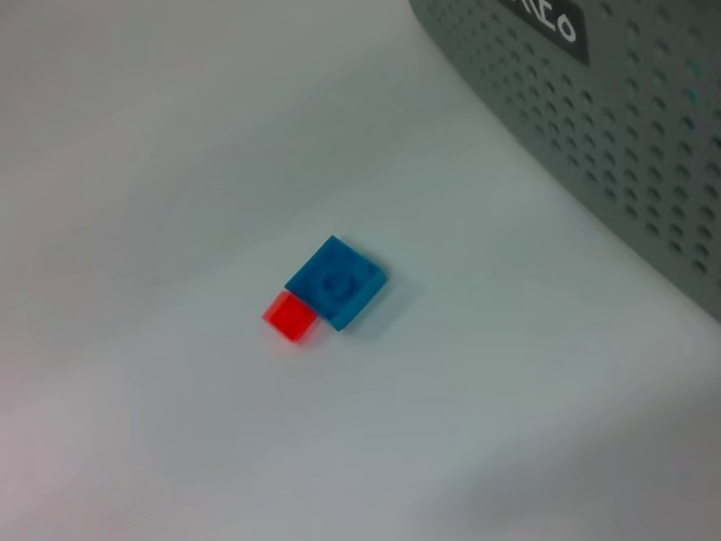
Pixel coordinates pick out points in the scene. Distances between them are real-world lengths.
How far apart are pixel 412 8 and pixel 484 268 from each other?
148 mm

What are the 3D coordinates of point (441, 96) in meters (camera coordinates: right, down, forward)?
(0.040, -0.085, 0.370)

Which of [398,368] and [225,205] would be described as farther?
[225,205]

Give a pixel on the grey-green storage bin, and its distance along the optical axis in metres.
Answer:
(661,144), 0.219 metres

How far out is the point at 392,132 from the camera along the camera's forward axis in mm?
370

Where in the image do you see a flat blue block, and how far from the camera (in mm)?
(336, 281), 326 mm

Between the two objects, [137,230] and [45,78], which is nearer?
[137,230]

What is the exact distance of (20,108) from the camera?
479mm

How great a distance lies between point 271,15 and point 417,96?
12.2 centimetres

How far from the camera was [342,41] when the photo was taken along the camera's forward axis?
16.27 inches

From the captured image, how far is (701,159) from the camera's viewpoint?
0.21 metres

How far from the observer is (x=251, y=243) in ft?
1.20

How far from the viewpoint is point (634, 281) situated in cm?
29.1

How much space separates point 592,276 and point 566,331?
2.6 cm

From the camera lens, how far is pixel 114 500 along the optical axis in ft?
1.05

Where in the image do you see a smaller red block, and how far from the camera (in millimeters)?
(291, 315), 324 millimeters

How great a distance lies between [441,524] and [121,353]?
175 mm

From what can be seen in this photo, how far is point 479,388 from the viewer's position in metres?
0.29

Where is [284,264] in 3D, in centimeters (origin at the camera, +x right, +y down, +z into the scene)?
(-3.6, -0.3, 35.2)

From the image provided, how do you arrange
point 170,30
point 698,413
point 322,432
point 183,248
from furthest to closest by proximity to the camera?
point 170,30
point 183,248
point 322,432
point 698,413
